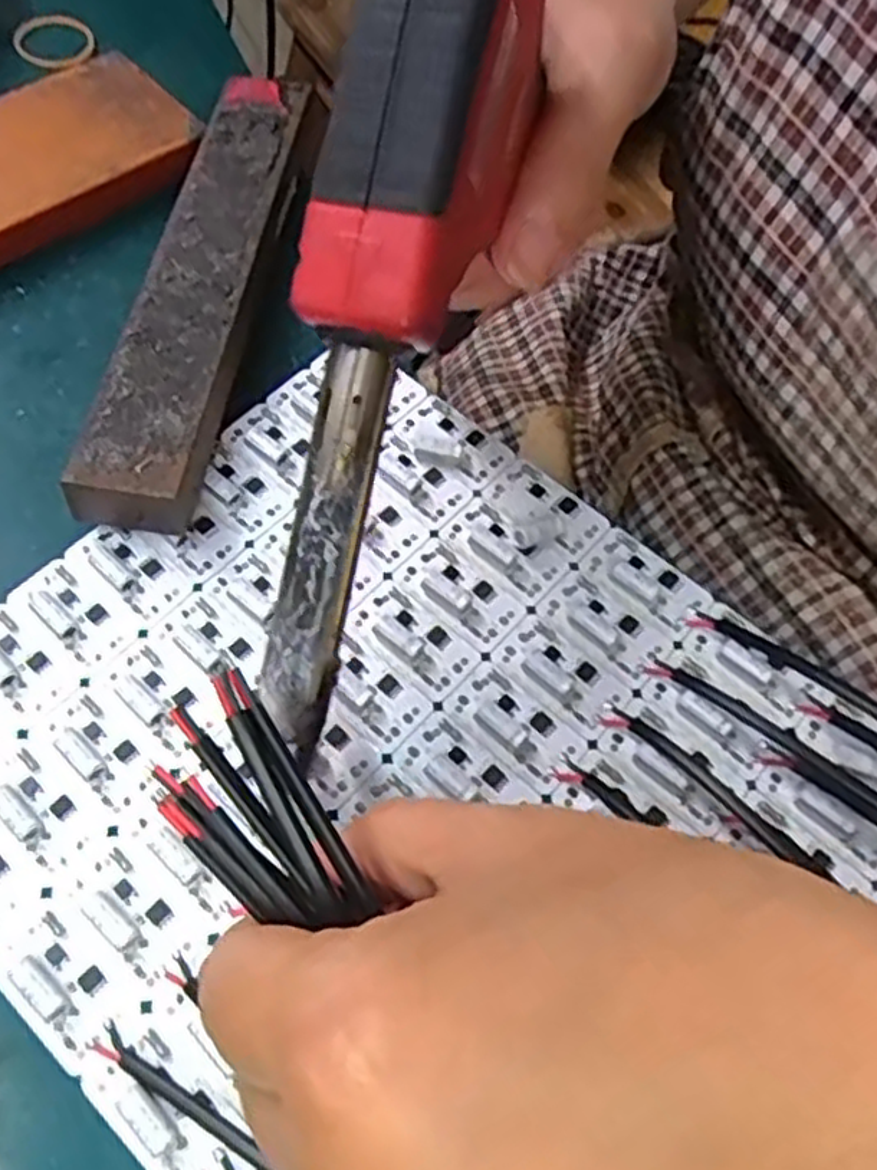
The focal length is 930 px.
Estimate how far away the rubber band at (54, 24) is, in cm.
38.1
